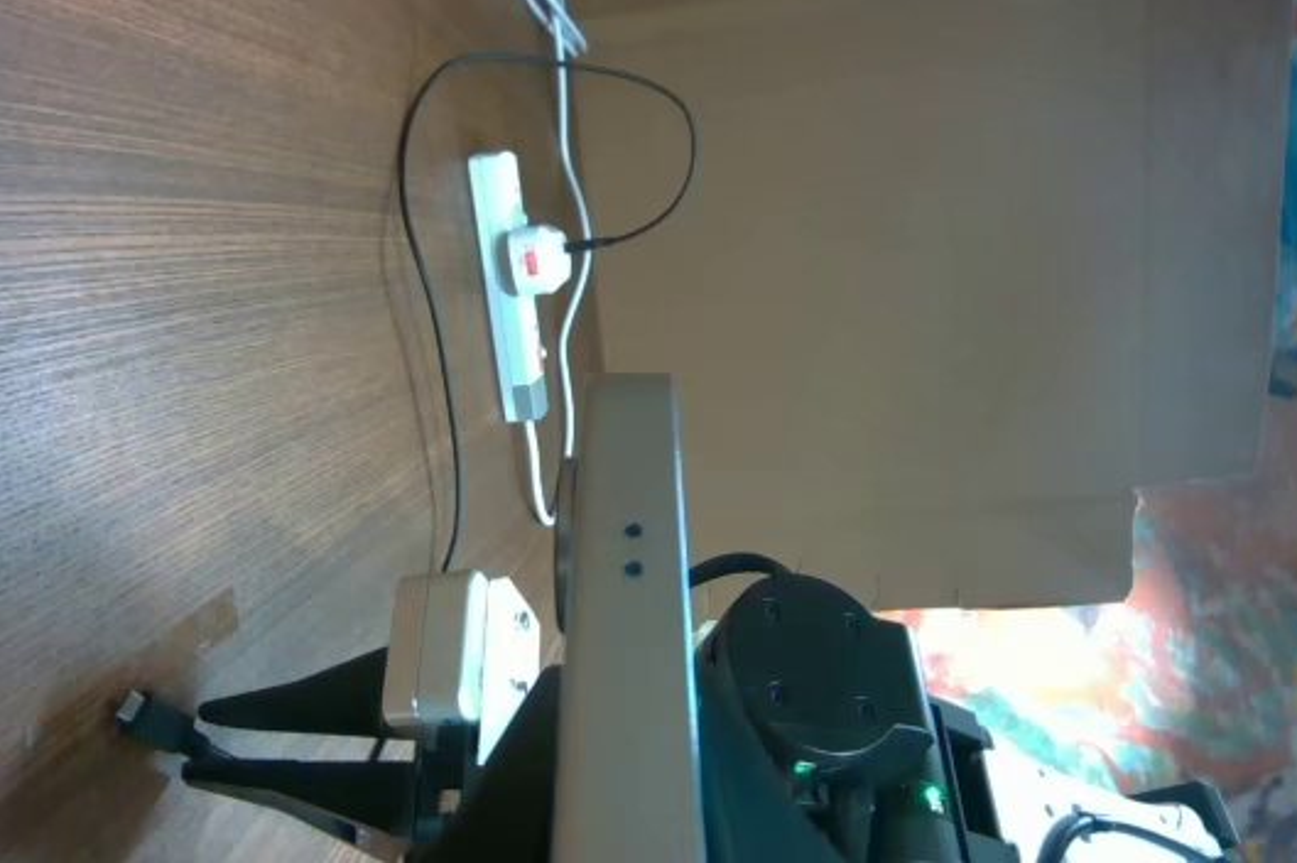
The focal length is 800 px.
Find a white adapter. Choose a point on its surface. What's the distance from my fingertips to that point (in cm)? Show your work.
Where the fingertips would meet: pixel (619, 705), depth: about 9.5 cm
White adapter: pixel (523, 258), depth: about 56.2 cm
Ahead = object depth - fingertip depth = 56.2 - 9.5 = 46.7 cm
Right of the fingertips: about -7.2 cm
Down from the fingertips: about -15.1 cm
Distance = sqrt(ahead^2 + right^2 + down^2) = sqrt(46.7^2 + (-7.2)^2 + (-15.1)^2) = 49.6 cm
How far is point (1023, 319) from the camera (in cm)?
94.4
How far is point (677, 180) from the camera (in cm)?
93.7
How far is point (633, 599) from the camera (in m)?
0.082
